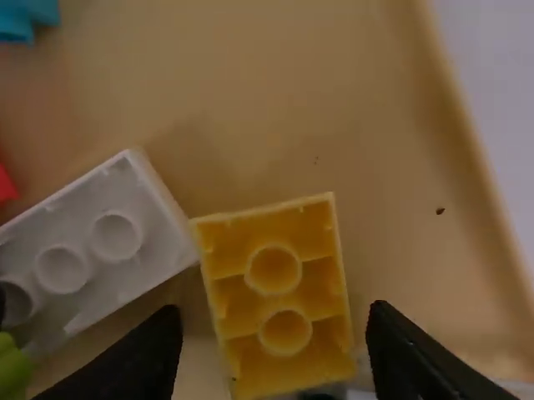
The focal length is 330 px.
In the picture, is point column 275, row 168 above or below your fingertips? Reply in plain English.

In the picture, point column 275, row 168 is above the fingertips.

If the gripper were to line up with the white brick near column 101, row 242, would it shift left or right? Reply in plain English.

To reach the white brick near column 101, row 242, the hand has to go left.

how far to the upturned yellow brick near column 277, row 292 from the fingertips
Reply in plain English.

From the end effector fingertips to the upturned yellow brick near column 277, row 292 it is 20 millimeters.

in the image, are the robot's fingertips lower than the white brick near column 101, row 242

Yes.

